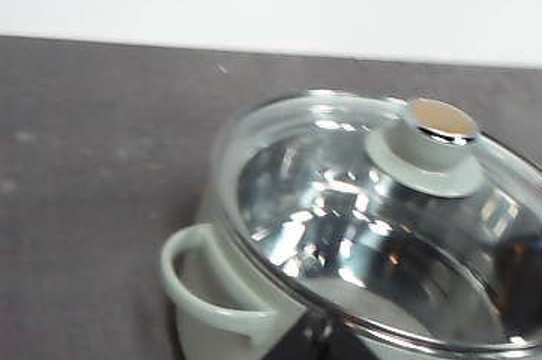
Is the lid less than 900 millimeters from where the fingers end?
Yep

